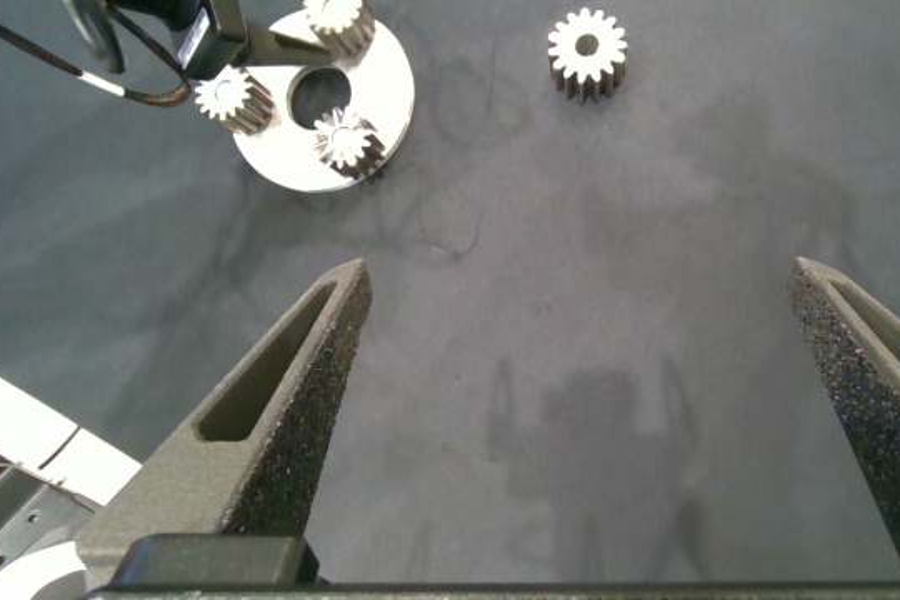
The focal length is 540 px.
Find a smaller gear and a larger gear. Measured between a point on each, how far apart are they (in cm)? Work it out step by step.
Smaller gear: pixel (234, 100), depth ≈ 36.2 cm
Larger gear: pixel (585, 52), depth ≈ 35.4 cm
Offset in the image plane ≈ 23.7 cm
Depth offset = 36.2 - 35.4 = 0.8 cm
Straight-line distance = sqrt(offset in the image plane^2 + depth offset^2) = sqrt(23.7^2 + 0.8^2) = 23.7 cm
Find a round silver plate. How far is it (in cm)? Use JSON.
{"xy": [279, 152], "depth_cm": 38.3}
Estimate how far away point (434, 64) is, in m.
0.386
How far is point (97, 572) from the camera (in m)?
0.065
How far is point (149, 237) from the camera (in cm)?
40.1
